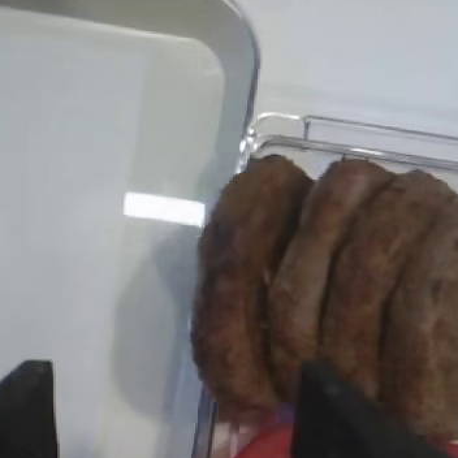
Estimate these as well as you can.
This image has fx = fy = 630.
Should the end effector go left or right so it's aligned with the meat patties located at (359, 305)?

Right

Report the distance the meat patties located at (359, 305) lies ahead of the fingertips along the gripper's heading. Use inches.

About 2.7 inches

